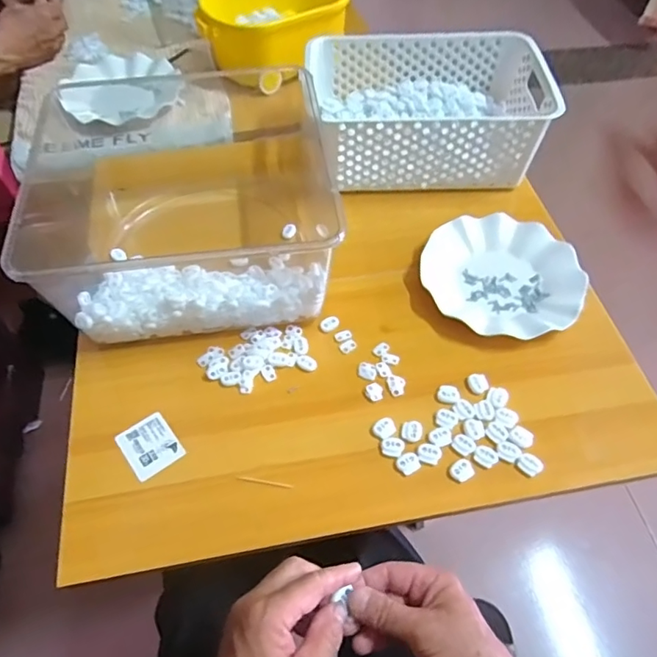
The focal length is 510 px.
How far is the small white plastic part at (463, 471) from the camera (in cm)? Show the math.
Edge pixels: (450, 478), (472, 464)
Actual size: about 2.4 cm
Size in pixels = sqrt((472 - 450)^2 + (478 - 464)^2) = 26 px
Depth = focal length * actual size / size in pixels = 510 * 2.4 / 26 = 47.1 cm
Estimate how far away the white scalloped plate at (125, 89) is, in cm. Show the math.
Edge pixels: (58, 101), (178, 73)
Actual size: about 19.6 cm
Size in pixels = sqrt((178 - 58)^2 + (101 - 73)^2) = 123 px
Depth = focal length * actual size / size in pixels = 510 * 19.6 / 123 = 81.3 cm
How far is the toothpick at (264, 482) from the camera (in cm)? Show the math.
Edge pixels: (236, 477), (293, 487)
Actual size: about 5.5 cm
Size in pixels = sqrt((293 - 236)^2 + (487 - 477)^2) = 58 px
Depth = focal length * actual size / size in pixels = 510 * 5.5 / 58 = 48.4 cm
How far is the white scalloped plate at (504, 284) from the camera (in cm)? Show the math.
Edge pixels: (420, 278), (589, 279)
Actual size: about 20.0 cm
Size in pixels = sqrt((589 - 420)^2 + (279 - 278)^2) = 169 px
Depth = focal length * actual size / size in pixels = 510 * 20.0 / 169 = 60.4 cm
